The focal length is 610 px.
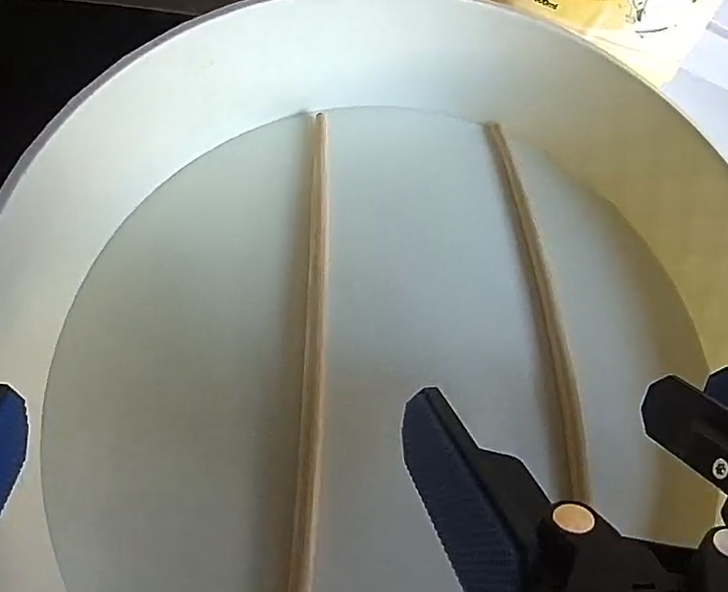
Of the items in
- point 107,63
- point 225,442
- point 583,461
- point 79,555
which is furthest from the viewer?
point 107,63

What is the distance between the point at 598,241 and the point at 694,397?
112 mm

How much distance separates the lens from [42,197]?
5.60 inches

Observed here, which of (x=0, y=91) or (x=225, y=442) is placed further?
(x=0, y=91)

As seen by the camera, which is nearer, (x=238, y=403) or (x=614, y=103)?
(x=238, y=403)

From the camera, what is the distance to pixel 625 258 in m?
0.248

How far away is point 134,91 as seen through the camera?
162 mm

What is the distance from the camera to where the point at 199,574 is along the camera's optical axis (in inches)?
6.13

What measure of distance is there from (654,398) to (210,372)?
0.135 meters

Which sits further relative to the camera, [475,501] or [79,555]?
[79,555]

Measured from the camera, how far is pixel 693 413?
5.75 inches

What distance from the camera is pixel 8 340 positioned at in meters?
0.136

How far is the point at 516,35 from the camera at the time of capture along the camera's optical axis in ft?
0.718

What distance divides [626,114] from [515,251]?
0.253 ft

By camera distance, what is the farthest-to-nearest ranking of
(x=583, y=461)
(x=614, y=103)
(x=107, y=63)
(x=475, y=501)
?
(x=107, y=63)
(x=614, y=103)
(x=583, y=461)
(x=475, y=501)

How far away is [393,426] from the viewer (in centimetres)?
19.0

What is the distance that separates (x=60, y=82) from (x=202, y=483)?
0.197 metres

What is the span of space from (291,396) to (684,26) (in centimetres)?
28.2

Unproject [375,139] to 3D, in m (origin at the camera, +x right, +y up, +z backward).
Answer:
(0.006, 0.062, -0.236)

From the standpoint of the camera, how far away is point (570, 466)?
200 millimetres

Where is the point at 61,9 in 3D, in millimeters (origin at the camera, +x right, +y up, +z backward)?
(-155, 153, -263)

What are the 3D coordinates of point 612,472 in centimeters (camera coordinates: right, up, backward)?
(9.5, -6.5, -20.5)
